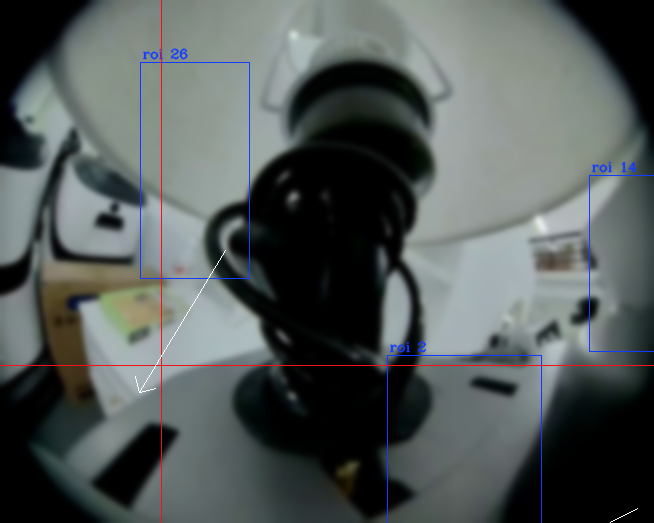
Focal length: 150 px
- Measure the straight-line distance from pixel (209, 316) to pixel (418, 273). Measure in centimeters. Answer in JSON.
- {"estimate_cm": 83.8}
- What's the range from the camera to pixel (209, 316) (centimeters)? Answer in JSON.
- {"estimate_cm": 46.1}
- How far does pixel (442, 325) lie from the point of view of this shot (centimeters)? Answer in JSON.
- {"estimate_cm": 51.1}
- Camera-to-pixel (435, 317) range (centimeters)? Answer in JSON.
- {"estimate_cm": 54.5}
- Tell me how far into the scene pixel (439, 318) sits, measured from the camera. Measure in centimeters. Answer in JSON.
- {"estimate_cm": 52.2}
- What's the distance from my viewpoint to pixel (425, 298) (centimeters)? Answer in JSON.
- {"estimate_cm": 64.8}
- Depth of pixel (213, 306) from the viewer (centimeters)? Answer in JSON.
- {"estimate_cm": 52.1}
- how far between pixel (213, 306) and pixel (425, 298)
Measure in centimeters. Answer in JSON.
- {"estimate_cm": 93.0}
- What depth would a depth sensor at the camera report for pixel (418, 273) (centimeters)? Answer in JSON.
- {"estimate_cm": 60.4}
